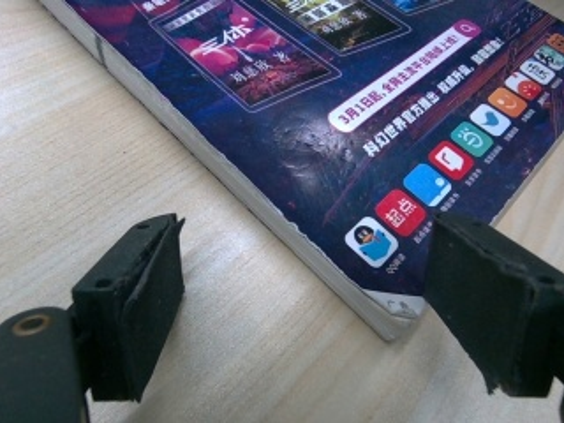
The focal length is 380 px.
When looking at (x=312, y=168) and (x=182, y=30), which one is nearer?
(x=312, y=168)

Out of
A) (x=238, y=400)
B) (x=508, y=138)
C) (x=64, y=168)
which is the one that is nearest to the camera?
(x=238, y=400)

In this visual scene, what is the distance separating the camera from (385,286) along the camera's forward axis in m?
0.10

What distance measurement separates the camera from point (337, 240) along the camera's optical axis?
0.358 ft

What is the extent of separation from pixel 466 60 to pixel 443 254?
111mm

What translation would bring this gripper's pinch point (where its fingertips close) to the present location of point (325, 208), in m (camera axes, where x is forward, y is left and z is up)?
(0.000, -0.005, 0.008)

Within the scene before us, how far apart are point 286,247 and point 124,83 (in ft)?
0.27

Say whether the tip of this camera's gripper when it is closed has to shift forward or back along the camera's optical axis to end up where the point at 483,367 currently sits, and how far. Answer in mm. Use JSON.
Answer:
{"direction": "back", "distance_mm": 41}

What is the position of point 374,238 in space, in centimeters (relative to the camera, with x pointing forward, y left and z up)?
(11.1, -2.7, -0.8)

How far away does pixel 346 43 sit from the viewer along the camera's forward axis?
154 mm

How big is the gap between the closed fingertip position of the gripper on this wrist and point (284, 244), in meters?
0.008

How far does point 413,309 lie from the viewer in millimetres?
102

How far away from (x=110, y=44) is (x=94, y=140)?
3.4 cm

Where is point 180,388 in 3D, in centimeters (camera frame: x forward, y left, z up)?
(9.4, 2.5, -4.4)

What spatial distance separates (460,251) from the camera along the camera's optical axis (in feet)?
0.26

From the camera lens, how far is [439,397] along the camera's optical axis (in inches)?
4.02

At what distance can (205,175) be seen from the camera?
0.13 metres

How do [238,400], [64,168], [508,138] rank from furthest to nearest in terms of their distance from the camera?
[508,138] → [64,168] → [238,400]

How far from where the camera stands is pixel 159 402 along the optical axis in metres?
0.09

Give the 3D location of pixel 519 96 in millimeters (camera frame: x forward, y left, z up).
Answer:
(153, -94, 46)

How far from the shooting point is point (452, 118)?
0.14m

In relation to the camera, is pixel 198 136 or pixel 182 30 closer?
pixel 198 136

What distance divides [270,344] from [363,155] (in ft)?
0.22

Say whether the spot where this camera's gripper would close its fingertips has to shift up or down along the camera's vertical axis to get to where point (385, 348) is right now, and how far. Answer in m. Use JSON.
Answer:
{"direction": "down", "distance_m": 0.030}

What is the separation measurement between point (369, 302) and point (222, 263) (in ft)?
0.14

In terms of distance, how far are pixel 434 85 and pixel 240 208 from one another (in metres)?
0.09
